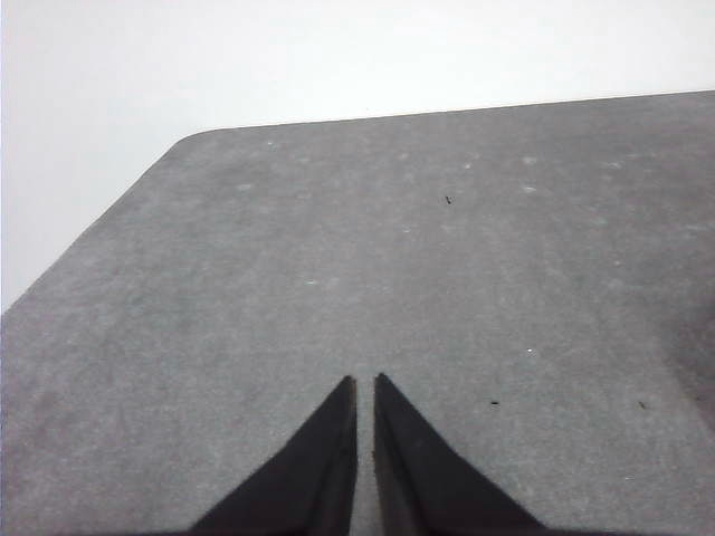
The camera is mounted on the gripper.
Prompt: Pixel (668, 458) or pixel (283, 401), farther from camera?
1. pixel (668, 458) 2. pixel (283, 401)
Response: 2.

Prompt: distance from camera to pixel (501, 419)?
1. 1206mm 2. 559mm 3. 259mm
Response: 3.

Prompt: What is the distance between the camera and pixel (335, 300)?
1. 358mm 2. 612mm
Response: 1.

Prompt: closer to camera: pixel (137, 504) or pixel (44, 55)?
1. pixel (44, 55) 2. pixel (137, 504)
Response: 2.

Prompt: What distance is pixel (687, 59) from the camera at?
1. 1403mm 2. 671mm
Response: 2.

Prompt: Give me the direct distance from pixel (687, 59) to pixel (137, 504).
1. 276mm 2. 787mm 3. 1327mm 4. 466mm
Response: 2.

